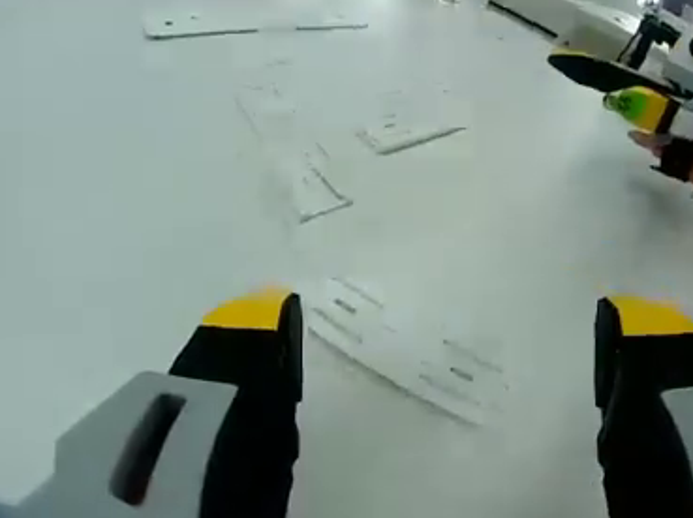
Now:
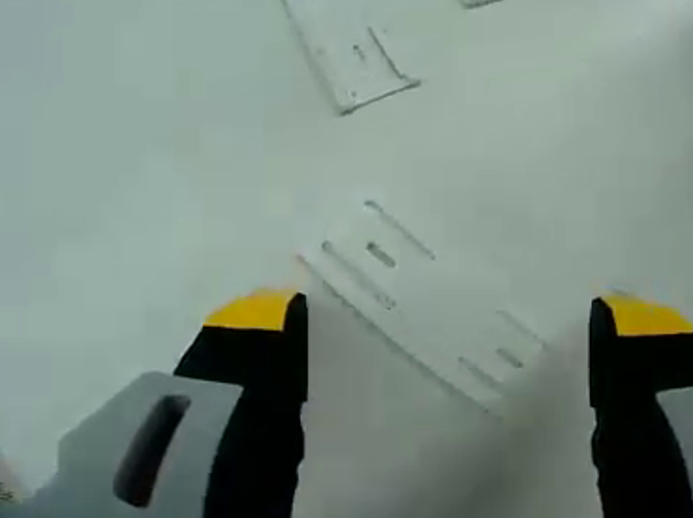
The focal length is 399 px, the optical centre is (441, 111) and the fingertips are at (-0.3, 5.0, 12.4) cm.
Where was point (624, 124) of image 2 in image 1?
[525, 228]
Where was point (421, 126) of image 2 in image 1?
[362, 229]
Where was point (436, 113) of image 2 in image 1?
[372, 221]
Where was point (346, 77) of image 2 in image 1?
[300, 194]
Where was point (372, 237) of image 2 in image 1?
[338, 296]
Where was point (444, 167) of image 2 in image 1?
[386, 255]
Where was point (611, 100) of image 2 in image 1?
[509, 212]
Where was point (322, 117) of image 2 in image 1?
[285, 223]
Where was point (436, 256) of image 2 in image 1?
[394, 310]
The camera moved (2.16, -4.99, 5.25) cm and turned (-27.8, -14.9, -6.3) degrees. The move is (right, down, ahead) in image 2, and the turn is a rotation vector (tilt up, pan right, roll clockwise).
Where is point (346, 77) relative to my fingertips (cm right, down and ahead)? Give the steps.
Same point in image 1: (300, 194)
Lens distortion: too large to triangulate
Estimated depth ≈ 17.4 cm
Right of the camera ≈ -4.3 cm
Down from the camera ≈ -1.5 cm
Offset = (right, down, depth) - fingertips = (-4.3, -1.5, 17.4) - (-0.3, 5.0, 12.4) = (-4.0, -6.5, 5.0) cm
Between the fingers? no
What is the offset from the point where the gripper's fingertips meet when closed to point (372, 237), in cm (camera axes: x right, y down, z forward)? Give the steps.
Same point in image 1: (338, 296)
Lens distortion: too large to triangulate
Estimated depth ≈ 14.1 cm
Right of the camera ≈ -2.6 cm
Down from the camera ≈ 4.7 cm
Offset = (right, down, depth) - fingertips = (-2.6, 4.7, 14.1) - (-0.3, 5.0, 12.4) = (-2.3, -0.3, 1.7) cm
Between the fingers? no
